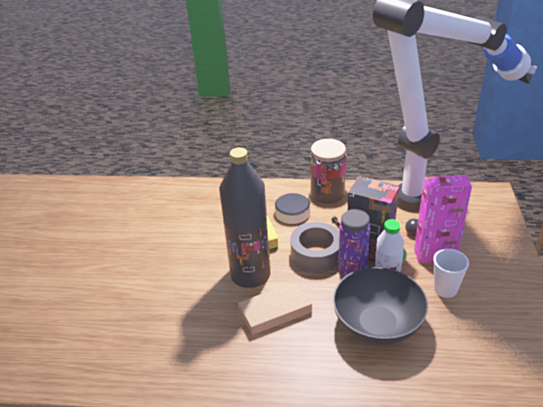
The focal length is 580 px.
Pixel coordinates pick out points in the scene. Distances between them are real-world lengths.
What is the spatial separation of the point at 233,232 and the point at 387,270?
316 millimetres

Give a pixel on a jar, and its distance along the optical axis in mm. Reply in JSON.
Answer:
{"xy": [328, 170], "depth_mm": 1349}

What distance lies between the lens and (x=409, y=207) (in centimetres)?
136.9

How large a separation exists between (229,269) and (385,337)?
366 millimetres

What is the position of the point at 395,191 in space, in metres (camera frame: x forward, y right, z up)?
(1.158, 0.251, 0.024)

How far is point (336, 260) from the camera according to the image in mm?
1234

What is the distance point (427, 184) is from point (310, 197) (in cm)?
37.8

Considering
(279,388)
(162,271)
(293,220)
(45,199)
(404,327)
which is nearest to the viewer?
(279,388)

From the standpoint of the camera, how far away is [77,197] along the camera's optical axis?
1.487m

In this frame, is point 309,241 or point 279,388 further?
point 309,241

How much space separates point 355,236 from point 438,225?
18.2cm

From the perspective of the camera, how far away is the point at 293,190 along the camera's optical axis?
1.468 m

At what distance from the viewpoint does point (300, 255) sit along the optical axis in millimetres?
1220

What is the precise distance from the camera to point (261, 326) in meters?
1.107

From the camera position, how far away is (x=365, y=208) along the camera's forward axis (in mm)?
1169

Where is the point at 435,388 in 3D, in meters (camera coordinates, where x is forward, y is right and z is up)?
(0.998, 0.288, -0.324)

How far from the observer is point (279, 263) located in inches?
49.66

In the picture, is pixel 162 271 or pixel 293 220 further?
pixel 293 220

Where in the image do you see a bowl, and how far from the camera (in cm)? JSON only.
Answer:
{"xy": [380, 305], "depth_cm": 114.7}

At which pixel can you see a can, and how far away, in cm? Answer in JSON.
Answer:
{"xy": [292, 208], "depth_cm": 135.3}
